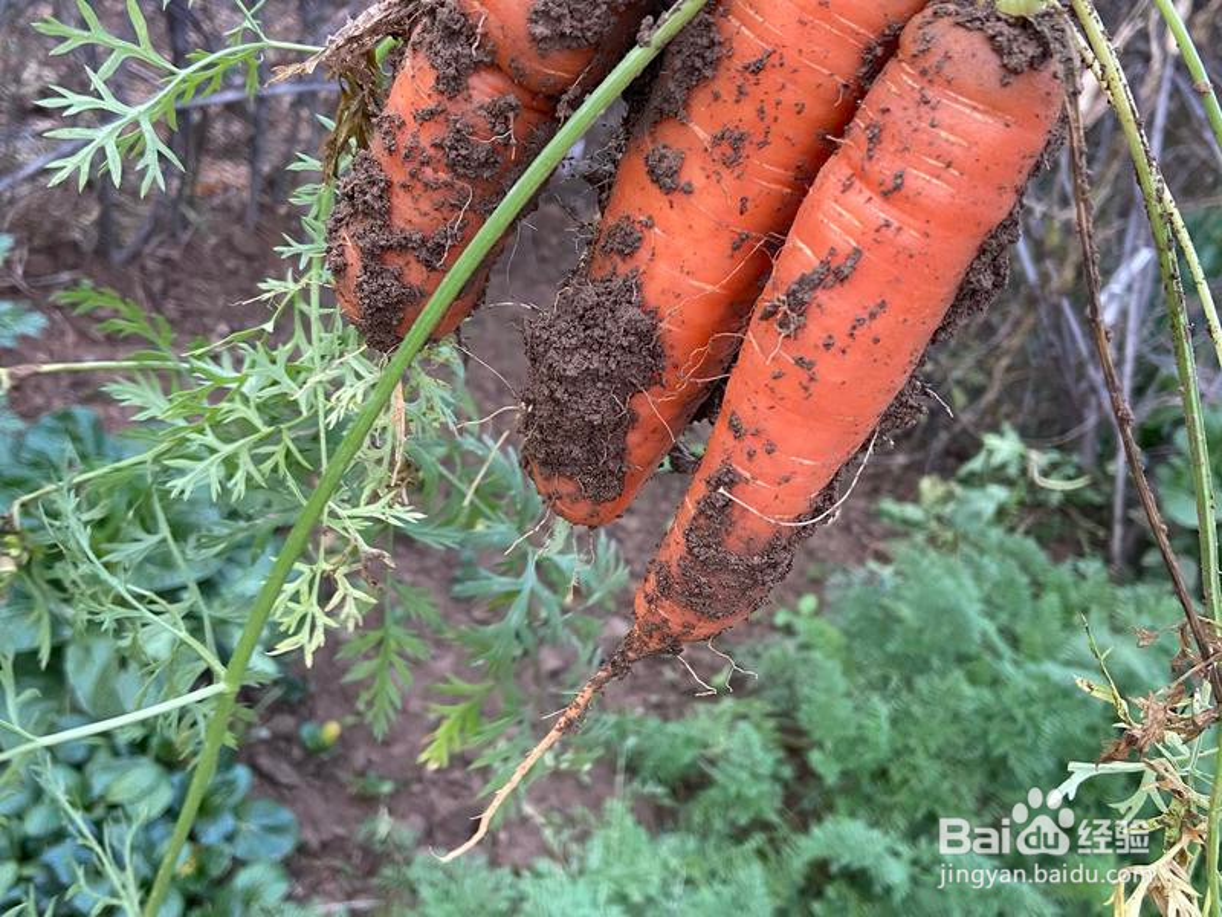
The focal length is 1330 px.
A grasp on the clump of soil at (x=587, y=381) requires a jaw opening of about 3.1 cm.
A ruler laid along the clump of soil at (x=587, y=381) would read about 5.0 cm.
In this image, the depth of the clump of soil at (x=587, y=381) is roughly 32.4 cm.
